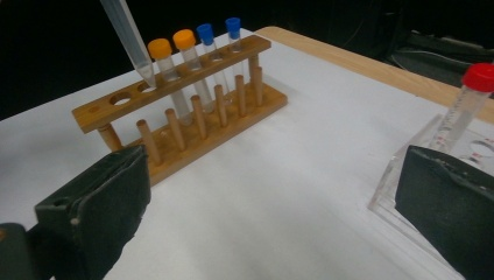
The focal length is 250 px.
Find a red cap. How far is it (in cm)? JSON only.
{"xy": [479, 75], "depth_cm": 16.9}
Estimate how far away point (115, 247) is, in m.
0.07
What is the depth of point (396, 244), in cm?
21.6
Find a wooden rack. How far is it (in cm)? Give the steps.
Pixel: (177, 142)
Endpoints: (109, 148), (262, 83)
Size in pixels = sqrt((262 - 109)**2 + (148 - 83)**2) = 166 px
Physical size ~ 19.4 cm
Distance = focal length * physical size / size in pixels = 250 * 19.4 / 166 = 29.2 cm
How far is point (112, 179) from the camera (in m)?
0.07
